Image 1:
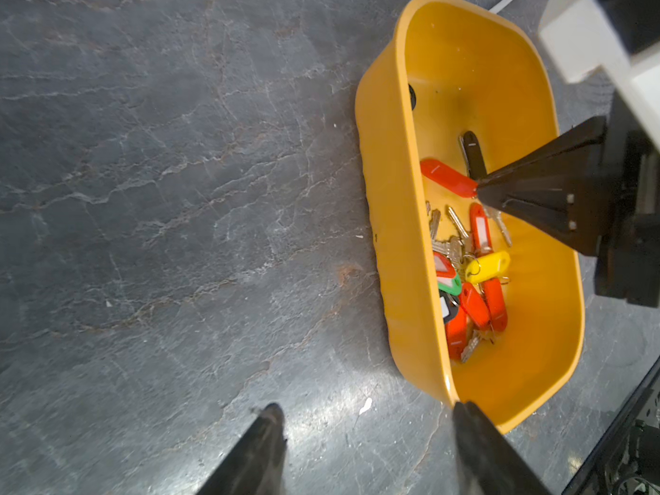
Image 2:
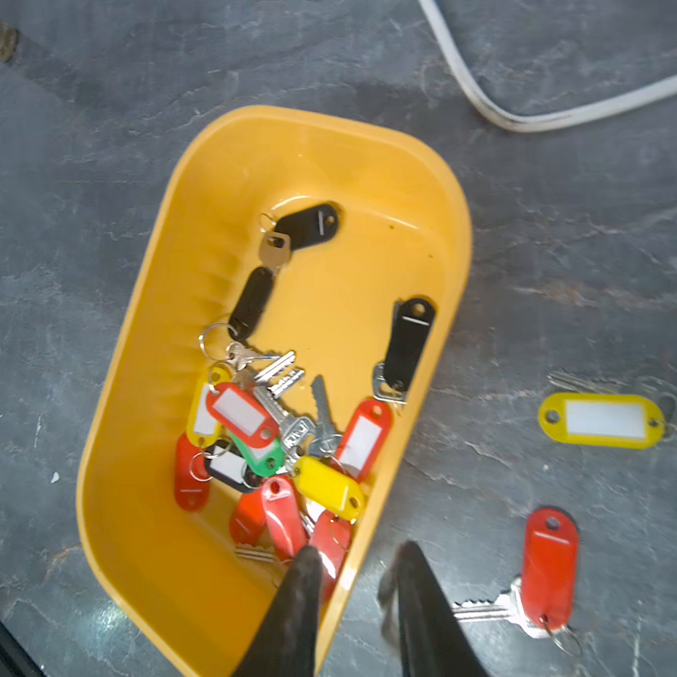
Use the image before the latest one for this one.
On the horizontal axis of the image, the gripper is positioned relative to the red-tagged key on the left.
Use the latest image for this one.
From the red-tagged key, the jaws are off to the right as seen in the photo.
